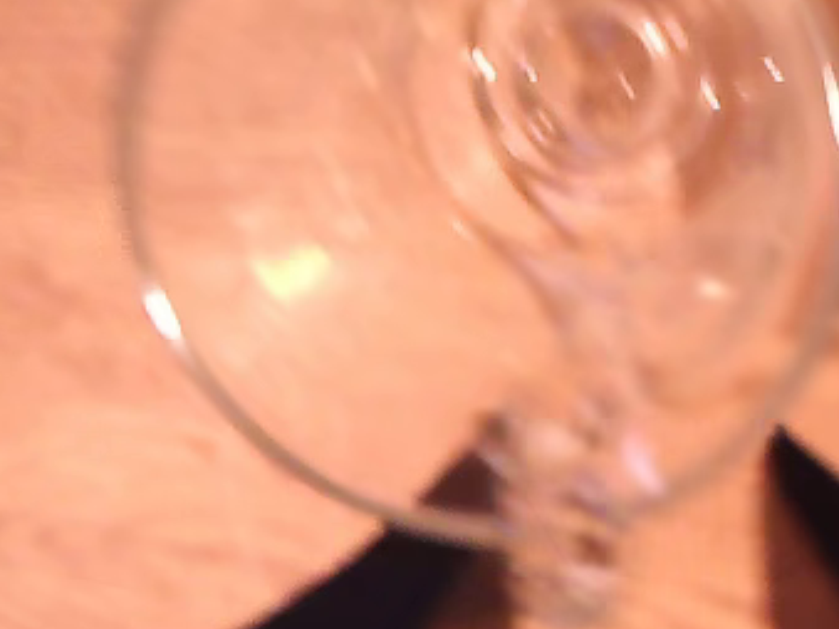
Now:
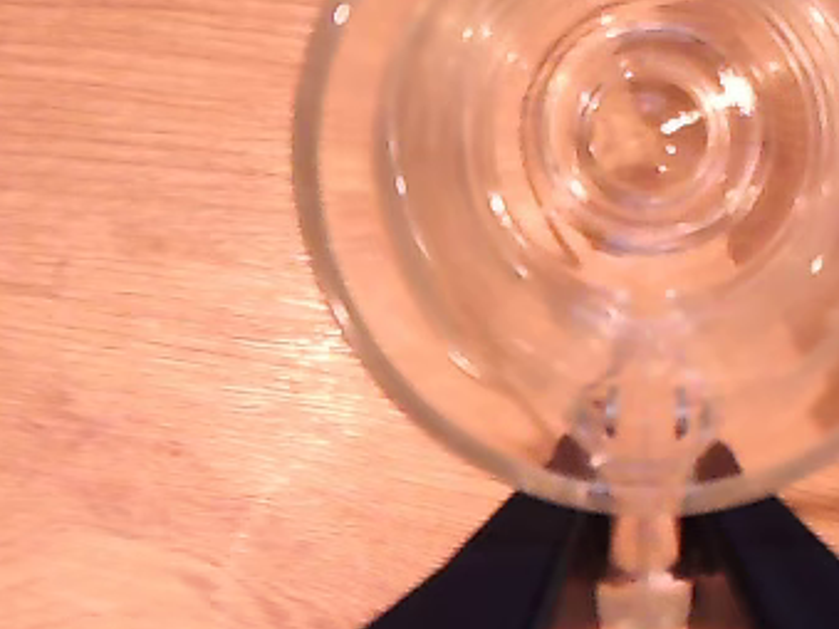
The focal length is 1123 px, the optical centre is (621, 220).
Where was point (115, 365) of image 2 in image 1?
[86, 233]
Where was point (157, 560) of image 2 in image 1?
[155, 428]
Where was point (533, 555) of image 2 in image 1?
on the gripper
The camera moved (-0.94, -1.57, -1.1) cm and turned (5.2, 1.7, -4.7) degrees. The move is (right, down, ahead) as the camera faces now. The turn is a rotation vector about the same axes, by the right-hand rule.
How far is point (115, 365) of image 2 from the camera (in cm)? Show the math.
Match in image 1: (86, 233)
Lens distortion: small
With the camera's turn undone = (86, 233) rotated by (-5.2, -1.7, 4.7) degrees = (39, 290)
Disparity in x = 39 − 115 = -76 px
Pixels from centre = 39 − 621 = -582 px
Depth = (focal length × move right − pixels from centre × move ahead) / disparity = (1123 × (-0.94) − (-582) × (-1.1)) / (-76) = (-1055.62 − 640.2) / (-76) = -1695.82 / (-76) = 22.3 cm
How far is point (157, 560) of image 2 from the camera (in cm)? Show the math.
Match in image 1: (155, 428)
Lens distortion: small
With the camera's turn undone = (155, 428) rotated by (-5.2, -1.7, 4.7) degrees = (85, 497)
Disparity in x = 85 − 157 = -72 px
Pixels from centre = 85 − 621 = -536 px
Depth = (focal length × move right − pixels from centre × move ahead) / disparity = (1123 × (-0.94) − (-536) × (-1.1)) / (-72) = (-1055.62 − 589.6) / (-72) = -1645.22 / (-72) = 22.9 cm
